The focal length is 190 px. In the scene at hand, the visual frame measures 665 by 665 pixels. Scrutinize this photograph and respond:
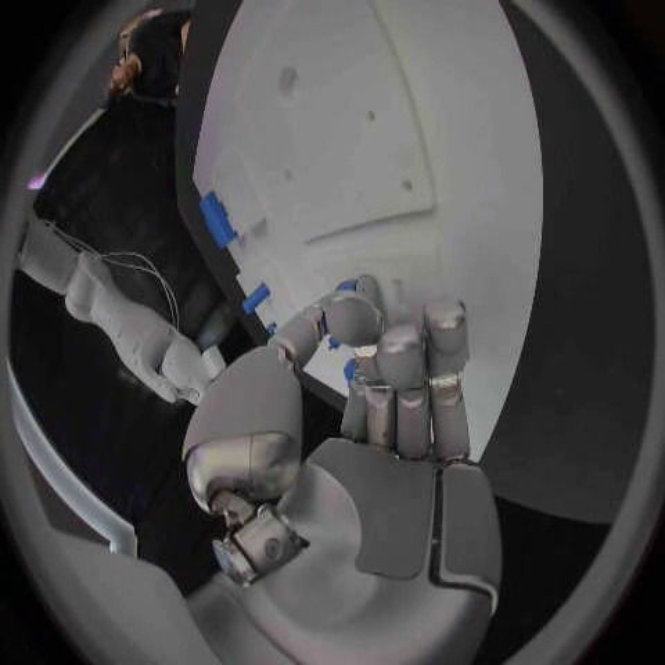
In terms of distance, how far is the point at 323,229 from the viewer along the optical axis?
12.6 centimetres

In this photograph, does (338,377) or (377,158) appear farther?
(338,377)

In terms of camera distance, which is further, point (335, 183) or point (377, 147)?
point (335, 183)

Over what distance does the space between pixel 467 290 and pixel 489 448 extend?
0.552 feet

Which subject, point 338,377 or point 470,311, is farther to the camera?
point 338,377

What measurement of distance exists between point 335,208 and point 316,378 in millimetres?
343

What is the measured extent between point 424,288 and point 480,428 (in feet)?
0.460

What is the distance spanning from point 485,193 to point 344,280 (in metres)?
0.106

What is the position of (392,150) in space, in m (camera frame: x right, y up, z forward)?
(0.026, 0.066, 0.069)

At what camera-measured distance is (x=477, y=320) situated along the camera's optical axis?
96mm

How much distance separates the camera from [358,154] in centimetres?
8.0

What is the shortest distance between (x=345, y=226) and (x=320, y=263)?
4.5cm

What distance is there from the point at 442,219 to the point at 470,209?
0.015 m

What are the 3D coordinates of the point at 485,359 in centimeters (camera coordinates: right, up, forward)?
(10.4, -1.5, 10.6)

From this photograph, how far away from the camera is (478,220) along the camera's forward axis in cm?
6.8

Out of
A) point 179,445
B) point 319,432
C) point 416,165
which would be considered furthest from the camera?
point 179,445

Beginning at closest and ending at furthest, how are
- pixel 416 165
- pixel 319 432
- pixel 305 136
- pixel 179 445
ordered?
1. pixel 416 165
2. pixel 305 136
3. pixel 319 432
4. pixel 179 445

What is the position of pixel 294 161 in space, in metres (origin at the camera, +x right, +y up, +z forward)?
(-0.028, 0.092, 0.106)

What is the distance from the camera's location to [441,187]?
7.2 centimetres

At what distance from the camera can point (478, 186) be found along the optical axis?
0.197 ft

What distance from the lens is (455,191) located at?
0.226ft

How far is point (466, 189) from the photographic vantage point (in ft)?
0.212

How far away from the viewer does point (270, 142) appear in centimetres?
10.8
